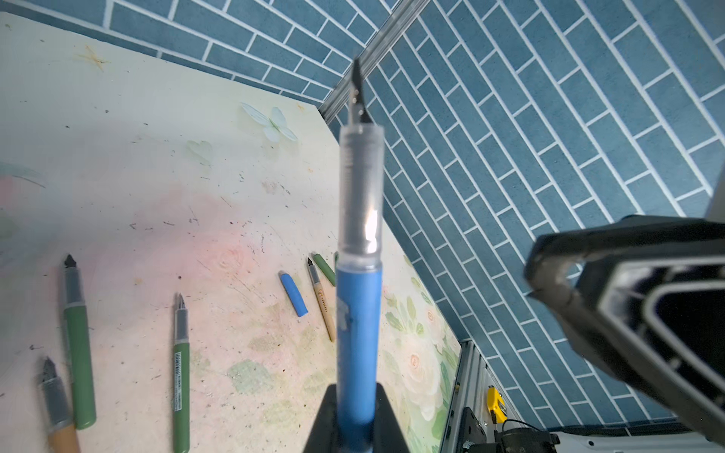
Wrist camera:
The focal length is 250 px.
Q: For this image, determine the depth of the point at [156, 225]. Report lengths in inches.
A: Roughly 10.2 inches.
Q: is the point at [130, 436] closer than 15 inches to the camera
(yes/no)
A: yes
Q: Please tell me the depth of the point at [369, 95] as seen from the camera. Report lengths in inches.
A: 25.7 inches, roughly.
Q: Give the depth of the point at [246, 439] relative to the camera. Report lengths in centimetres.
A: The depth is 23.1 centimetres.
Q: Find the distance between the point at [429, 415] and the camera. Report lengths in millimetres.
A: About 426 millimetres.
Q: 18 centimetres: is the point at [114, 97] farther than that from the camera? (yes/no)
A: yes
